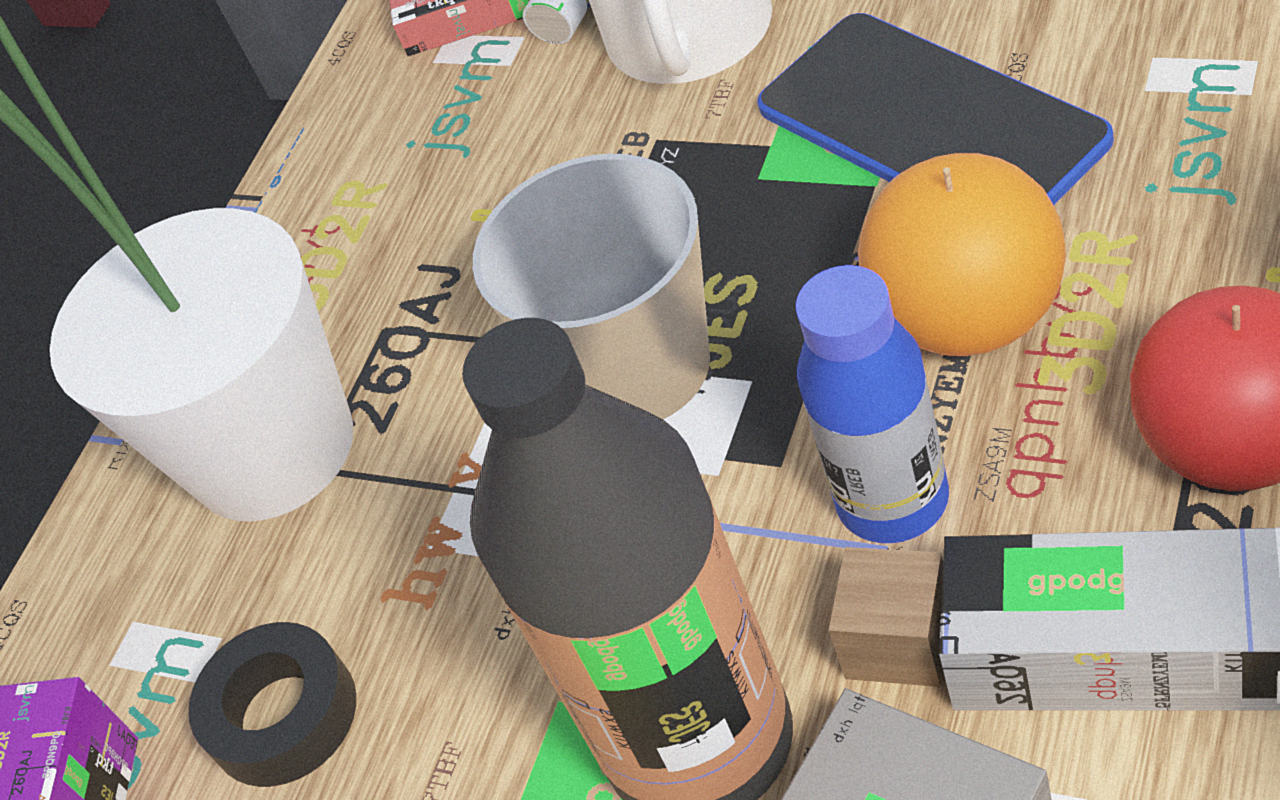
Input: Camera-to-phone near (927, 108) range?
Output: Approximately 0.785 m.
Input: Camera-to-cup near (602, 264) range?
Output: Approximately 0.745 m.
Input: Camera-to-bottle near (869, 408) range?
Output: Approximately 0.605 m.
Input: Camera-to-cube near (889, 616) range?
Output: Approximately 0.608 m.
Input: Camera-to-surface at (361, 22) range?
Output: Approximately 0.936 m.
